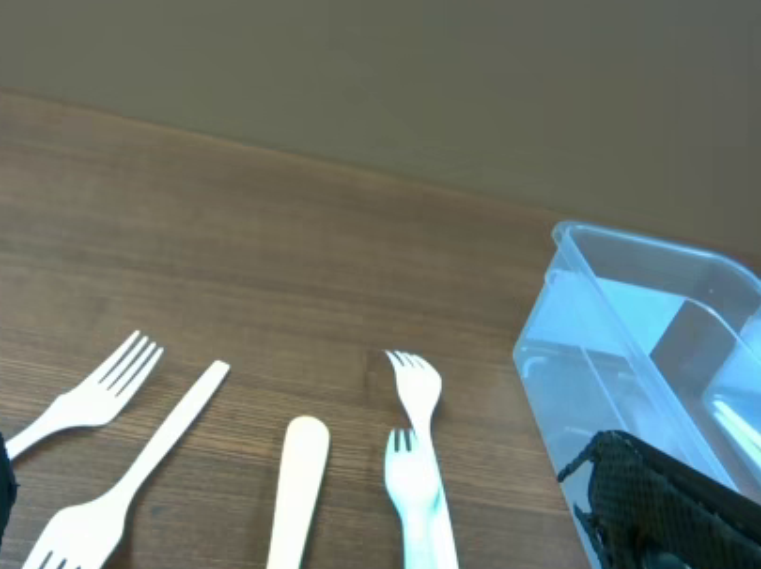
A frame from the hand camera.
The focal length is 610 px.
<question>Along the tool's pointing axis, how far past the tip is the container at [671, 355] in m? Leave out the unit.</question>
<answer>0.269</answer>
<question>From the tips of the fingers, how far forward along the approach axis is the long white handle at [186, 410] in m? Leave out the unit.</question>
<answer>0.173</answer>
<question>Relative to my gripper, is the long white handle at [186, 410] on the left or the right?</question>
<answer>left</answer>
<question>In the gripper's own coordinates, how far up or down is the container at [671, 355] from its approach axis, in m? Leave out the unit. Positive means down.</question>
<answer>0.177</answer>
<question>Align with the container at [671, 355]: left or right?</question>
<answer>right</answer>
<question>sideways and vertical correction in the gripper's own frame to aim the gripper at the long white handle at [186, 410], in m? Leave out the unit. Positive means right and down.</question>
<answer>(-0.059, 0.141)</answer>
